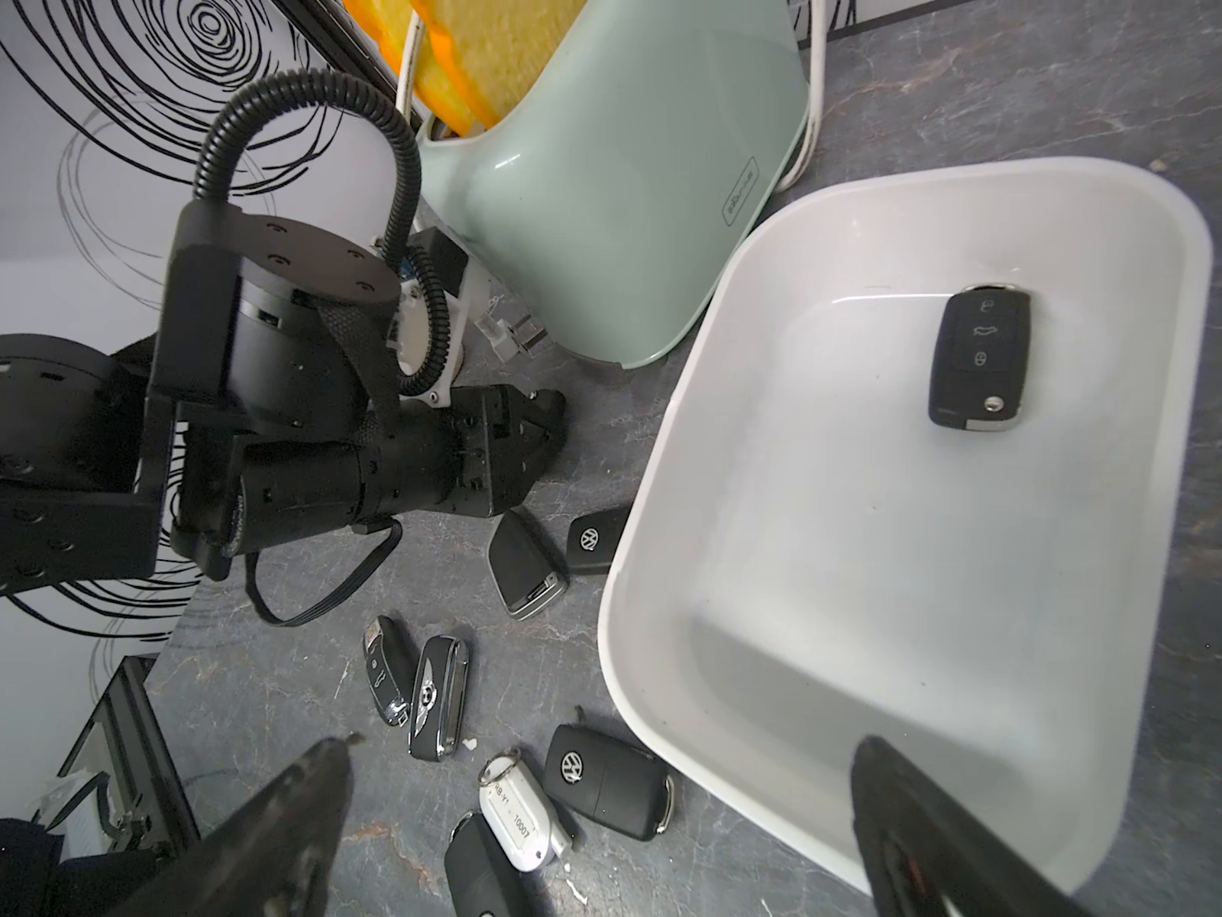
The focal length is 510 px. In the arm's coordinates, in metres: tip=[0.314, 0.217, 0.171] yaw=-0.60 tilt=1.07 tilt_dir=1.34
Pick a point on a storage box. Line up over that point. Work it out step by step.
Storage box: at (796, 556)
Where the gripper would land: (809, 754)
Gap right in the picture ~ 0.007 m, ignoring height (the point only appears left of the landing spot because of the viewpoint)
Gap up in the picture ~ 0.078 m
Picture right, in the arm's axes = (cos(yaw), sin(yaw)) = (cos(-0.60), sin(-0.60)) = (0.825, -0.565)
Picture up, in the arm's axes = (-sin(yaw), cos(yaw)) = (0.565, 0.825)
Move = gap right * picture right + gap up * picture up = 0.007 * (0.825, -0.565) + 0.078 * (0.565, 0.825) = (0.050, 0.060) m
Goal = tip + move = (0.314, 0.217) + (0.050, 0.060) = (0.364, 0.277) m
Length of the move = sqrt(0.050**2 + 0.060**2) = 0.078 m
Lined up already (within 0.02 m)? 0.078 >= 0.02, so no
